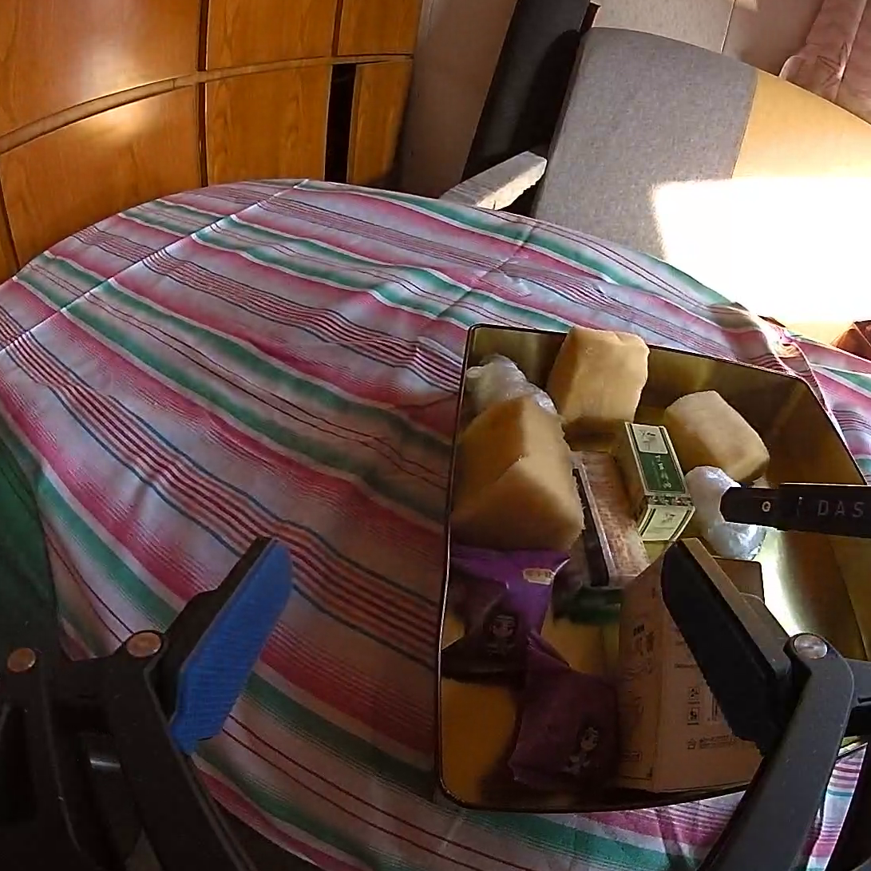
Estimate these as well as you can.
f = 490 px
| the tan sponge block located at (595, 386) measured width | 6 centimetres. |
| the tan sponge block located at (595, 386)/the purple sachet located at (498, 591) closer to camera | The purple sachet. |
